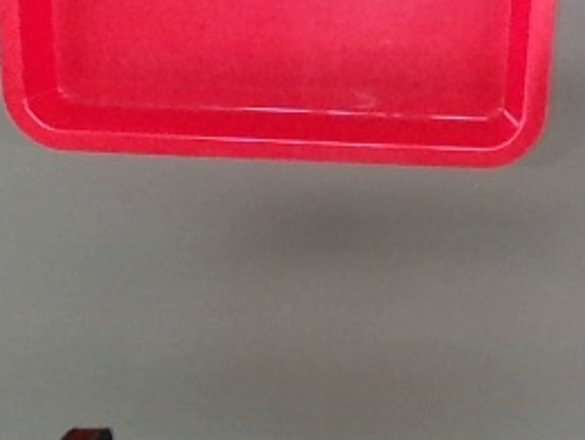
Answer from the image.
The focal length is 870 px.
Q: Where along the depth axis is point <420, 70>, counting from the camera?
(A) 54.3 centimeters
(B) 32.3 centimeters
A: (A)
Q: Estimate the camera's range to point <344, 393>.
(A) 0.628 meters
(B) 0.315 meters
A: (A)
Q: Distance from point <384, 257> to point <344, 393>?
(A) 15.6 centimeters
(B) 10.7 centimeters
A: (B)
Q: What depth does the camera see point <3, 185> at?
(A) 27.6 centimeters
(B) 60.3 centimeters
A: (B)
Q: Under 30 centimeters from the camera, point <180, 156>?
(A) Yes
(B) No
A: (B)
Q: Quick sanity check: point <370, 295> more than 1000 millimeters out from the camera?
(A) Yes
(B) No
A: (B)
